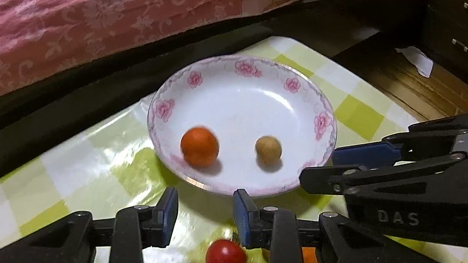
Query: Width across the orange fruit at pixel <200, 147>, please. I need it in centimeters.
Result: 3.3
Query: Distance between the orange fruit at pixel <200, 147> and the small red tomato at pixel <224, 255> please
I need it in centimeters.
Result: 9.6
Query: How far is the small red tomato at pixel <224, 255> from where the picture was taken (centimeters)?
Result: 18.1
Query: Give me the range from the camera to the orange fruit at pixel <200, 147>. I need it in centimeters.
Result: 23.9
